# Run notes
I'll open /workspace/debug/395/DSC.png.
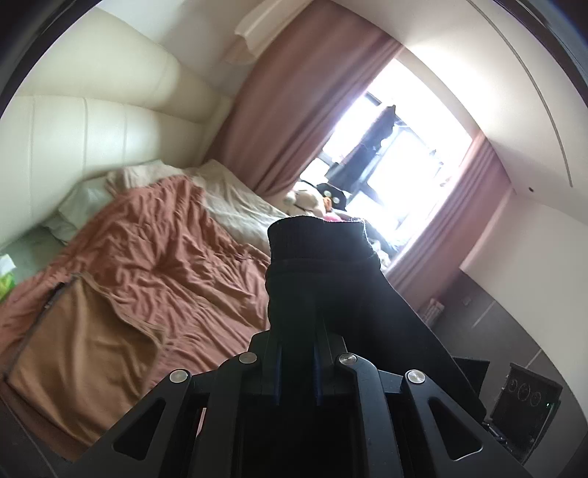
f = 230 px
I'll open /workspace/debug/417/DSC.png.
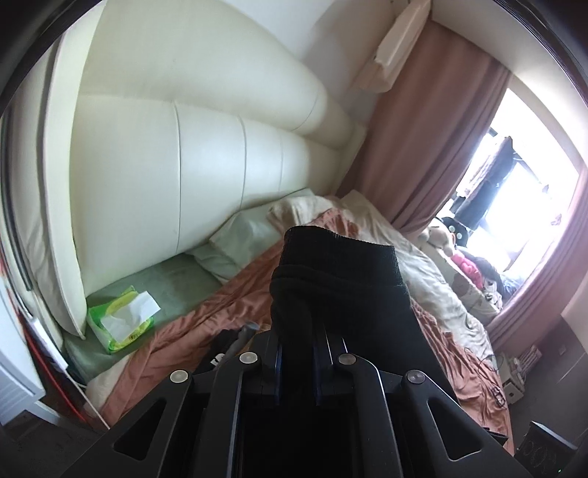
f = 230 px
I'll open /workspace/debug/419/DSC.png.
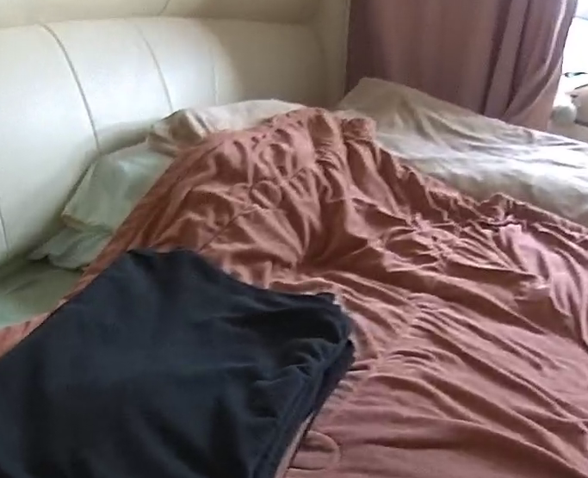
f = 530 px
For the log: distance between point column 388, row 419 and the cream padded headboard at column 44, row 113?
~655 millimetres

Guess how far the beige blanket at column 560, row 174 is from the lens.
~1097 millimetres

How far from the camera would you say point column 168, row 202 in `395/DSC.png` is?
~687 millimetres

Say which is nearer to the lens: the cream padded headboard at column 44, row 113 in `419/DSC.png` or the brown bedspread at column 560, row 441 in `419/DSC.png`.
the brown bedspread

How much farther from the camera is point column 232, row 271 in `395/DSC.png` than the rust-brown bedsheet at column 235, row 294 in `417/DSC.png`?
320 millimetres

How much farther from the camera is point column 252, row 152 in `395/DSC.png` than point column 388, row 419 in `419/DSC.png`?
934 millimetres

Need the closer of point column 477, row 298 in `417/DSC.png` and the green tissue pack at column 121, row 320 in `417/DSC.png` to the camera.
the green tissue pack at column 121, row 320 in `417/DSC.png`

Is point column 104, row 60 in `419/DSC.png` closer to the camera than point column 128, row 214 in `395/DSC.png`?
no

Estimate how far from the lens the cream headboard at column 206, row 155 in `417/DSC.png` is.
~422 millimetres

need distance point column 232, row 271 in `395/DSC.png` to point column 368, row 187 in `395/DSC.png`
~1971 millimetres

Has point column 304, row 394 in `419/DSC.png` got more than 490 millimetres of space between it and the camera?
no

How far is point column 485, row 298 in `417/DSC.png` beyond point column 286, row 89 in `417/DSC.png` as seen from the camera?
~857 millimetres

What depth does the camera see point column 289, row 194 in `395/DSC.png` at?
~1600 millimetres

